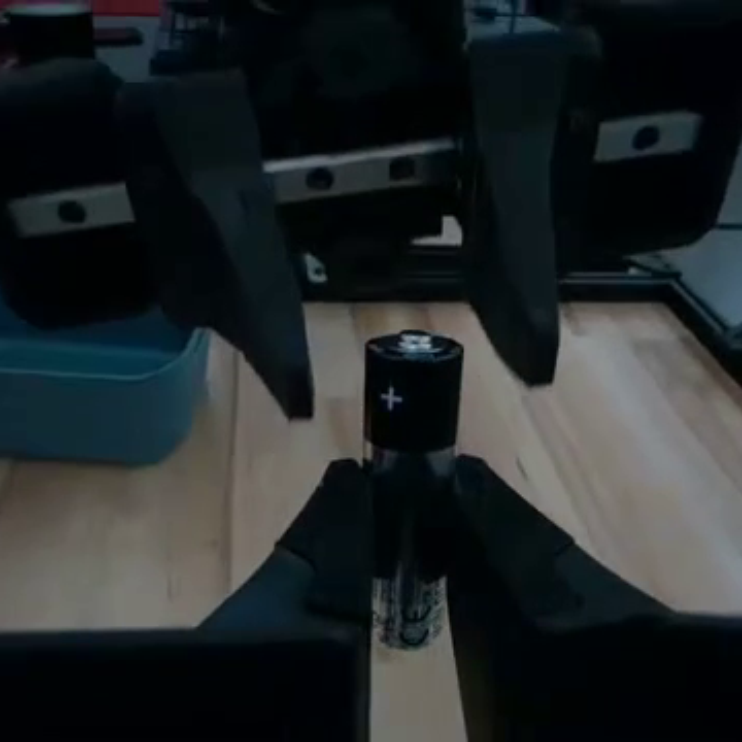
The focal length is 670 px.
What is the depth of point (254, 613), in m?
0.061
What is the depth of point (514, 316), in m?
0.111
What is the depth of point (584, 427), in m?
0.467
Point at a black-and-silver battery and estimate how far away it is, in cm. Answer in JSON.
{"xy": [413, 359], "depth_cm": 9.3}
